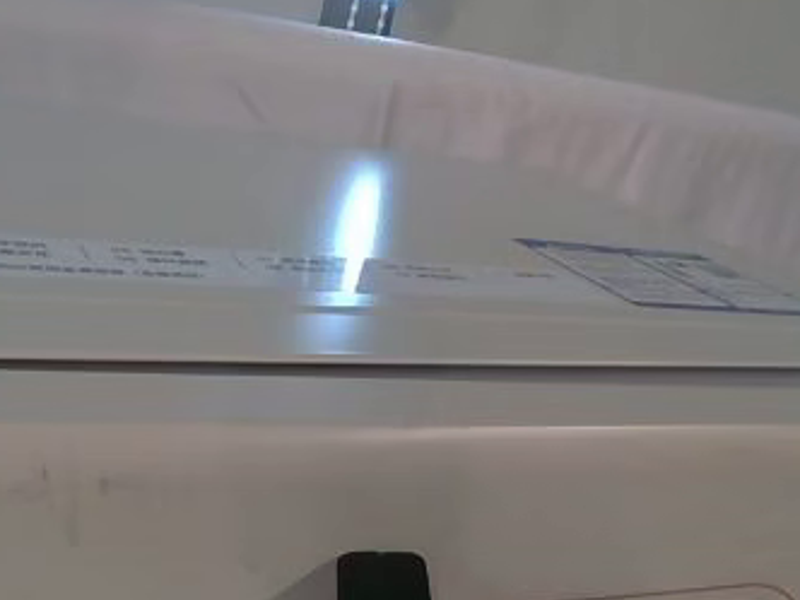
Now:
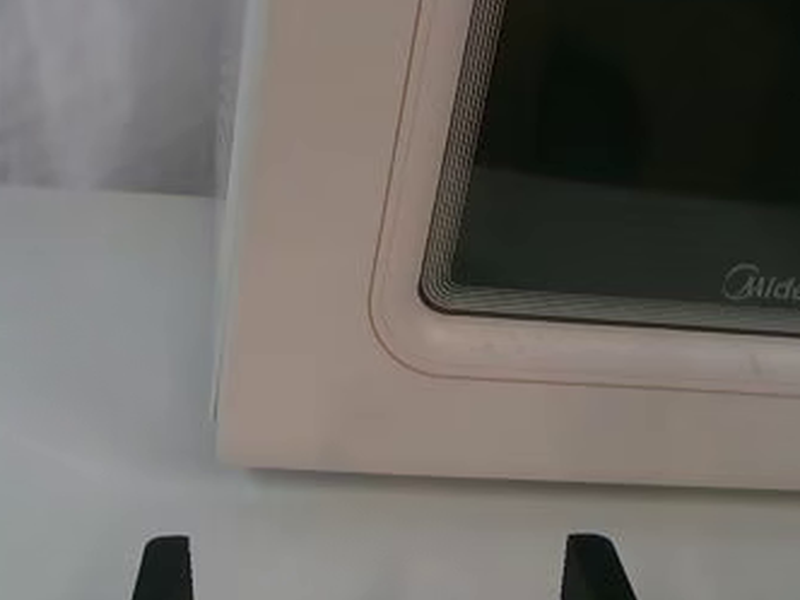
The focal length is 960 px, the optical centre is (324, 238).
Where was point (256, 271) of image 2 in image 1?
out of view
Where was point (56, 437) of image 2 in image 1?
out of view
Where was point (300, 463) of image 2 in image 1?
out of view
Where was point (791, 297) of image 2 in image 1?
out of view
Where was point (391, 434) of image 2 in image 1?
out of view
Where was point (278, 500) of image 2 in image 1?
out of view
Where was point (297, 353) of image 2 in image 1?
out of view
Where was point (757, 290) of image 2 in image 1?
out of view
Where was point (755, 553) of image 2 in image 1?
out of view
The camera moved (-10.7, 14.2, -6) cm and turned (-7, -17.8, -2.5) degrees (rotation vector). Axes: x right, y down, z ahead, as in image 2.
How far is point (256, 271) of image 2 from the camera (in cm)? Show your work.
Same point in image 1: out of view, so can't triangulate
Depth by eye ≈ 26.6 cm
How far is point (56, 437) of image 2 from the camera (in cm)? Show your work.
Same point in image 1: out of view, so can't triangulate
Depth by eye ≈ 32.4 cm
